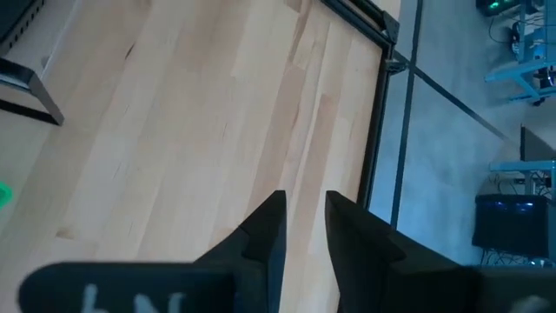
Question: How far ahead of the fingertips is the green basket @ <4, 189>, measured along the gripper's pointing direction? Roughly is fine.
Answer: 17 cm

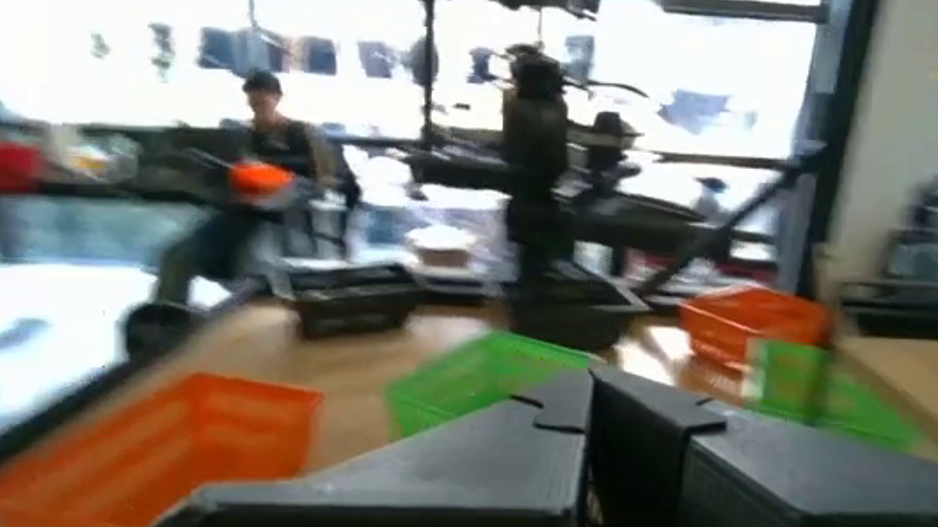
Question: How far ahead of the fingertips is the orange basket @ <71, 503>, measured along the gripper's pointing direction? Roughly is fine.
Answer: 17 cm

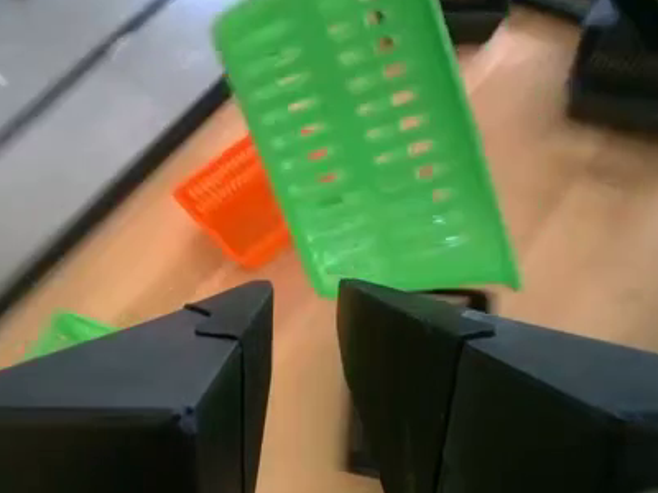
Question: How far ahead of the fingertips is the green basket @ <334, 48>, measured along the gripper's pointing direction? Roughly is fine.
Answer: 6 cm

